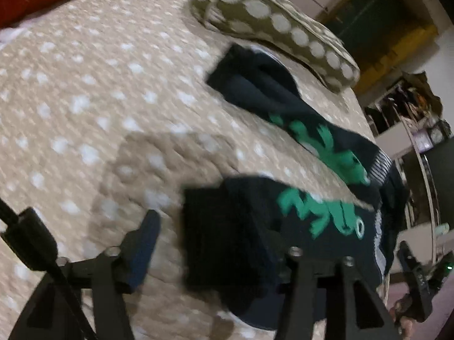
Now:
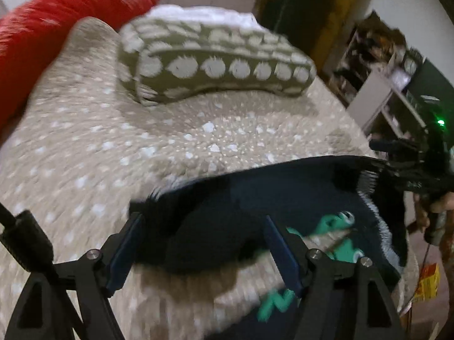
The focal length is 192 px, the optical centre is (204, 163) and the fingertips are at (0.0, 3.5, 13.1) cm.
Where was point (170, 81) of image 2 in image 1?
[241, 13]
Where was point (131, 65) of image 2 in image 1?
out of view
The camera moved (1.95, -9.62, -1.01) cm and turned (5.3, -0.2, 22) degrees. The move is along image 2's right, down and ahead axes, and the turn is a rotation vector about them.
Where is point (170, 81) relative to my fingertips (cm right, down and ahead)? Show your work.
Same point in image 1: (241, 13)
Lens distortion: too large to triangulate
Depth by eye ~ 25.6 cm
Right of the camera ~ -4.8 cm
Down from the camera ~ -12.0 cm
Offset = (right, down, depth) - fingertips = (-4.8, -12.0, 25.6) - (0.0, 3.5, 13.1) = (-4.8, -15.5, 12.5) cm
Would closing now pinch that exact spot? no
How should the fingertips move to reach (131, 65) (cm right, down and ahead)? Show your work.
Same point in image 1: out of view, so can't triangulate
Depth by eye ~ 23.8 cm
Right of the camera ~ -10.6 cm
Down from the camera ~ -14.4 cm
Offset = (right, down, depth) - fingertips = (-10.6, -14.4, 23.8) - (0.0, 3.5, 13.1) = (-10.6, -17.9, 10.7) cm
Would closing now pinch that exact spot? no
